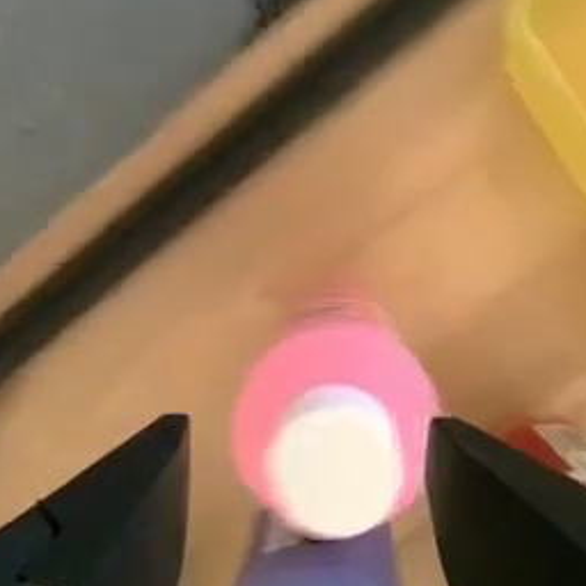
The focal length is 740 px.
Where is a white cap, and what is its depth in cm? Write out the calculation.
Pixel: (335, 463)
Opposite edges: (318, 387), (348, 535)
Span in the image = sqrt((348 - 318)^2 + (535 - 387)^2) = 151 px
Physical span ≈ 3.1 cm
Distance from the camera = focal length * physical span / span in the image = 740 * 3.1 / 151 = 15.2 cm
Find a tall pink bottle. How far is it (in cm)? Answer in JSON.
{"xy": [335, 404], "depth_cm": 15.3}
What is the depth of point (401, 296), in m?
0.301
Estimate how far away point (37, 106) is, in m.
1.149
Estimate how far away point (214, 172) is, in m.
0.289
